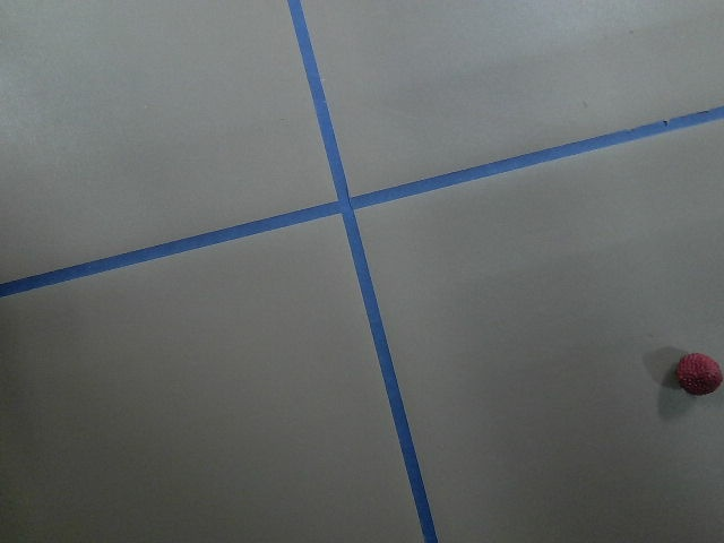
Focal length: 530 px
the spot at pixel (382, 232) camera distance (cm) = 41.2
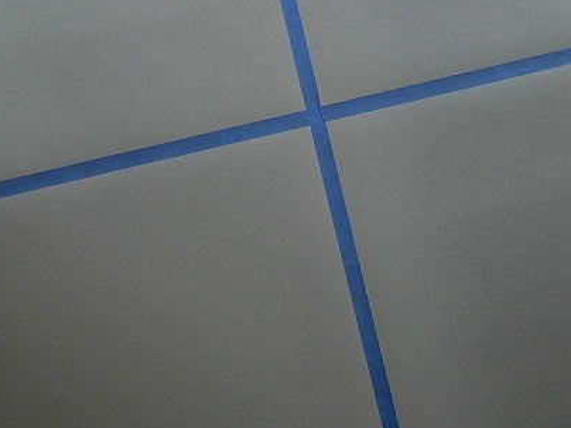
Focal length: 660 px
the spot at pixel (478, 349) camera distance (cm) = 39.5
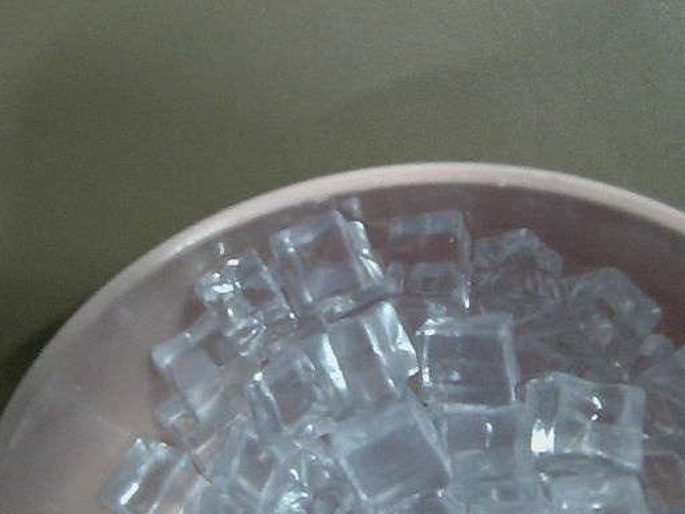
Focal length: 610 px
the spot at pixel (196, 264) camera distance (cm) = 14.9
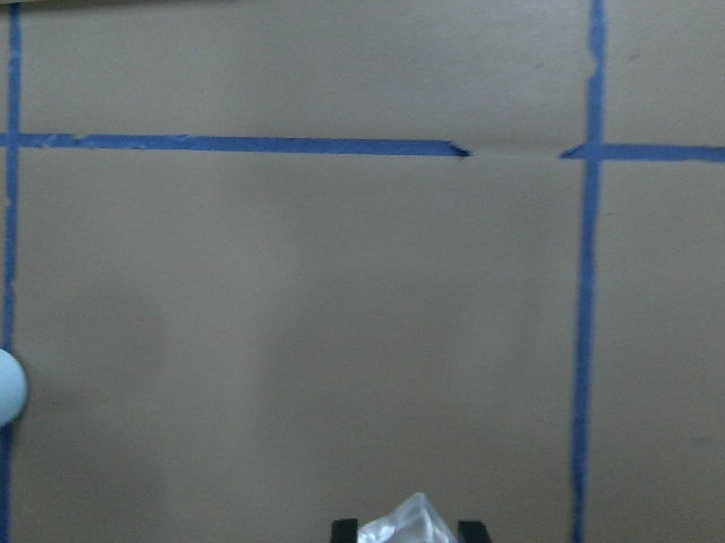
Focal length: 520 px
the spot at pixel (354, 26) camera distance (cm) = 33.7
